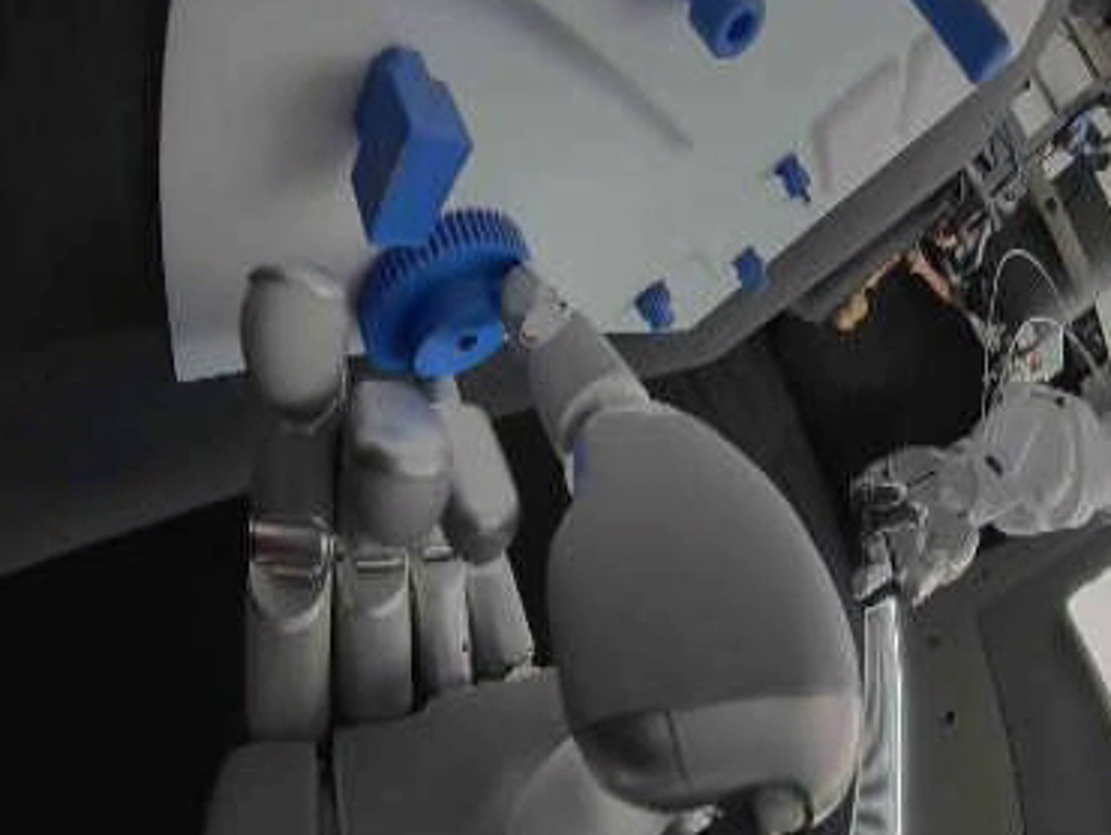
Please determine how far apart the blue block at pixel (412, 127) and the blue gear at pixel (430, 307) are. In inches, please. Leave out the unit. 2.6
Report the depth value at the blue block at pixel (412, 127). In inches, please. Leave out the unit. 2.0
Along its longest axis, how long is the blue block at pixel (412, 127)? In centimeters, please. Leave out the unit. 3.1
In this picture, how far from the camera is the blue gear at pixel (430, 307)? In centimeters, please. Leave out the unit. 11.6
